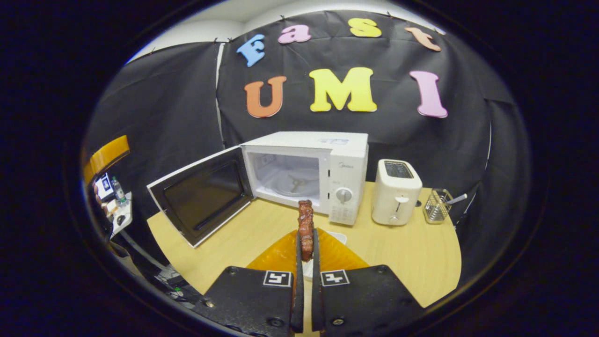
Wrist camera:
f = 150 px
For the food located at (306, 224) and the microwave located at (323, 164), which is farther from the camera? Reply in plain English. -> Seen from the camera, of the food located at (306, 224) and the microwave located at (323, 164) the further one is the microwave.
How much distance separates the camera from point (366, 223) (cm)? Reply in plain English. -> The scene depth at point (366, 223) is 42.9 cm.
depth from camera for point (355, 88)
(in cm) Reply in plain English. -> Point (355, 88) appears at a camera distance of 62.5 cm.
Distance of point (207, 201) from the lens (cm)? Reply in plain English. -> The camera sees point (207, 201) at a depth of 39.1 cm.
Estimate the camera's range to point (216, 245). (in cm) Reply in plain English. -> From the viewpoint of this photo, point (216, 245) is 34.7 cm away.
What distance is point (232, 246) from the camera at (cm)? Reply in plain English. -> From where the picture was taken, point (232, 246) is about 35.0 cm away.
